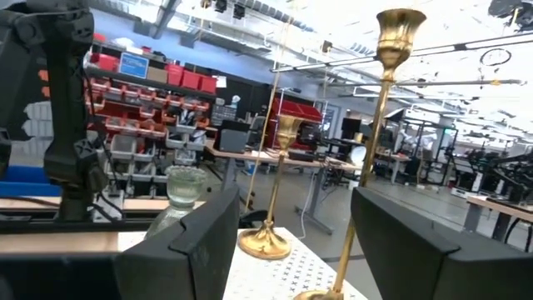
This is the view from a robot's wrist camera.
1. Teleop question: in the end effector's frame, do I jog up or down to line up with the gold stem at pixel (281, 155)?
Down
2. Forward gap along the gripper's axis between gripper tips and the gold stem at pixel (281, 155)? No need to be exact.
Around 0.19 meters
